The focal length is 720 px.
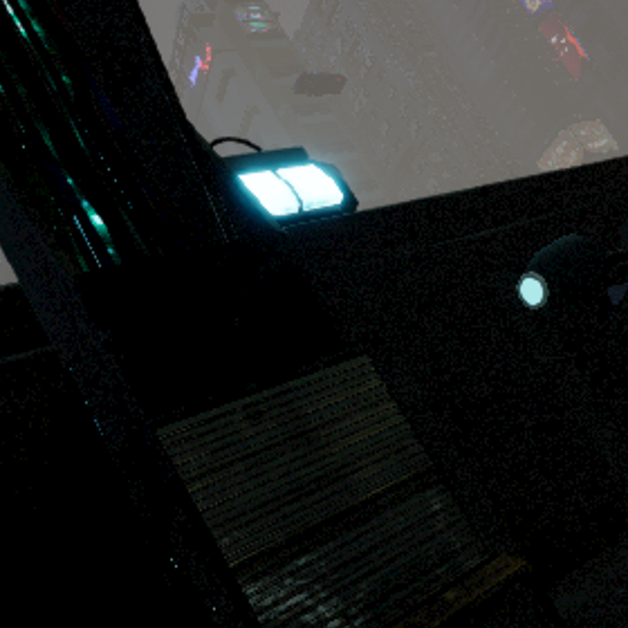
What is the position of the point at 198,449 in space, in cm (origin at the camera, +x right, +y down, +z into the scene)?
(-27, 33, 175)

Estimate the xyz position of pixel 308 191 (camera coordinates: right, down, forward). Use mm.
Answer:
(-6, -548, 3559)

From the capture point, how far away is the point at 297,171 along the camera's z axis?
12.1ft

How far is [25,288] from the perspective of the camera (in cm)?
231

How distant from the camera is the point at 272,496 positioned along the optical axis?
173 cm

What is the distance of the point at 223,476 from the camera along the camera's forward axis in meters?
1.72

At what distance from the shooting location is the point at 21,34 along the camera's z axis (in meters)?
2.83

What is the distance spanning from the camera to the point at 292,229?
348 centimetres

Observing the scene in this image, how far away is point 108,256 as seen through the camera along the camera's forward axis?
2301 mm

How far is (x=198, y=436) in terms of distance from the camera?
1765 millimetres

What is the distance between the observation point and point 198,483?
1697 mm

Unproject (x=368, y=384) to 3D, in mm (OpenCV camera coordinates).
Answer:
(157, 202, 2012)
